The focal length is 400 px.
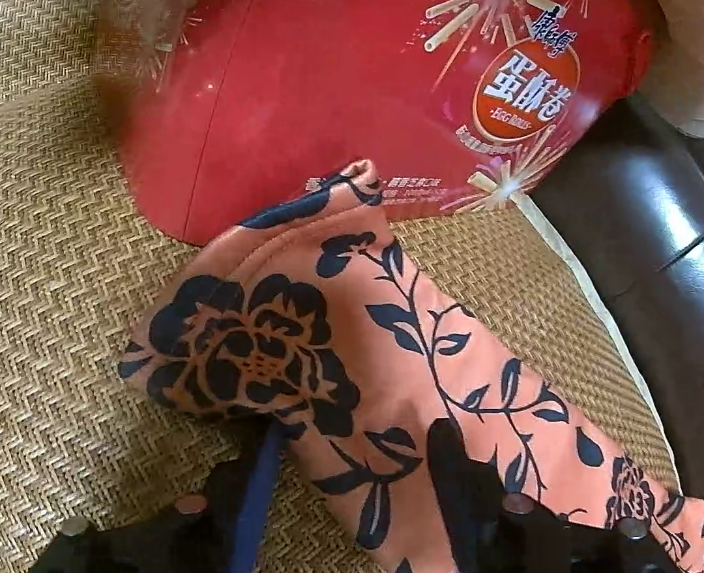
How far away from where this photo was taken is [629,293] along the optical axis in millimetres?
323

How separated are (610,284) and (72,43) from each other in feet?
1.690

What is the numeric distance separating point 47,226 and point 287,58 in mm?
142

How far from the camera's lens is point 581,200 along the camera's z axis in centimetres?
33.6

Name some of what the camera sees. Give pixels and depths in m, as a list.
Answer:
- dark leather sofa (678, 243): 0.299 m
- red snack bag (352, 73): 0.133 m

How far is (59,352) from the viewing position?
0.135m

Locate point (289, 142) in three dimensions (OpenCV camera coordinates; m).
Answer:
(-0.025, -0.057, 0.151)

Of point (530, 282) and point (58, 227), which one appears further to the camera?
point (530, 282)

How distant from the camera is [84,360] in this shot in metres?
0.139

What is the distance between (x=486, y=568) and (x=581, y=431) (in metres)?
0.150

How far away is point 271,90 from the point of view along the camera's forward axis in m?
0.128

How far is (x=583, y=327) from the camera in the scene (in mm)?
279

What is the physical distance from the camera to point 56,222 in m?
0.160

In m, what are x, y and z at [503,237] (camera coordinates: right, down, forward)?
(0.114, -0.038, 0.286)

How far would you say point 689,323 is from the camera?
294 mm

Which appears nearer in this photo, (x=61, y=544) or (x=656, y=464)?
(x=61, y=544)

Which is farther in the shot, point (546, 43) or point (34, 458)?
point (546, 43)
